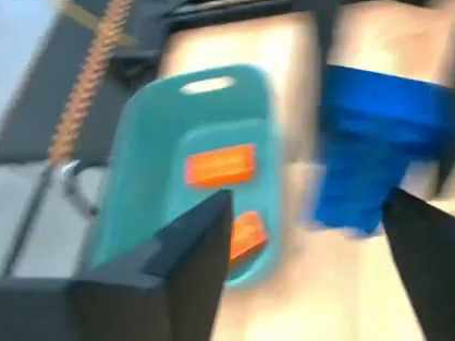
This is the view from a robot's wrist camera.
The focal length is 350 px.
hand lateral shift for the orange block seen at 248,235: Left by 35 millimeters.
gripper advance to level with the orange block seen at 248,235: 164 millimeters.
Camera frame vertical offset sign from the gripper axis for the orange block seen at 248,235: Down.
